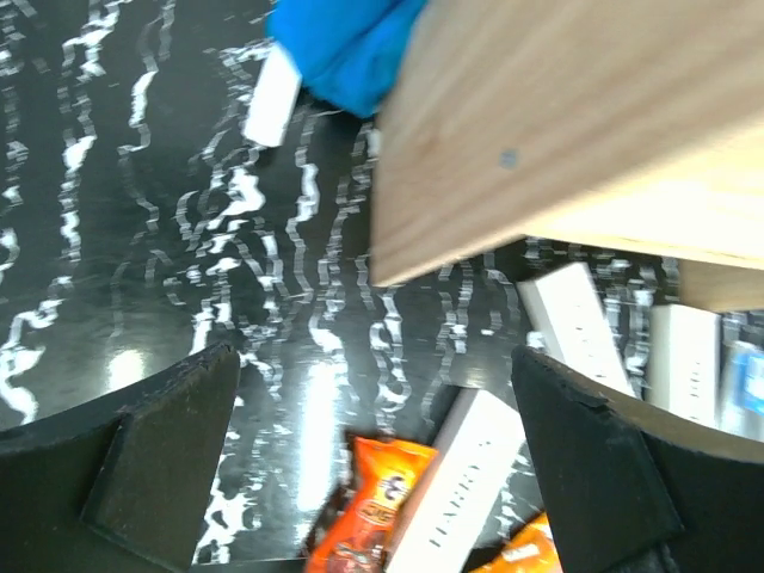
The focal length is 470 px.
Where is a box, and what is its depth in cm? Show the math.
Location: (481, 438)
Edge pixels: (424, 475), (490, 508)
Apparent size = sqrt((490 - 424)^2 + (508 - 475)^2) = 74 px
Actual size ≈ 6.3 cm
Distance from the camera = focal length * actual size / apparent size = 470 * 6.3 / 74 = 40.0 cm
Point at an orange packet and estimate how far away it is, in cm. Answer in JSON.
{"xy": [390, 466], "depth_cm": 36.7}
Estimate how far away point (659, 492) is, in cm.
7.2
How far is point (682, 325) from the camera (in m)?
0.50
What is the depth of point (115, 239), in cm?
35.2
